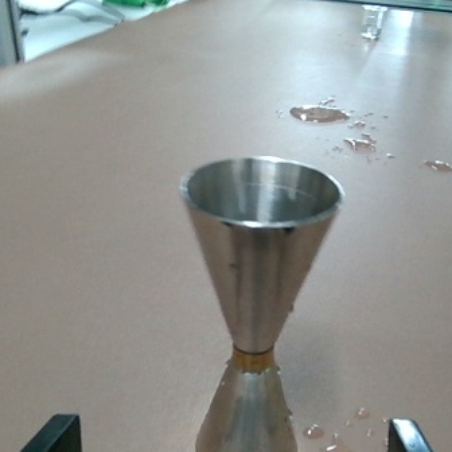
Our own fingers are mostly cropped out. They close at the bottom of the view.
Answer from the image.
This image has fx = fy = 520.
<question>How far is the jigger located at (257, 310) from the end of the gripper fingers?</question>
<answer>roughly 45 millimeters</answer>
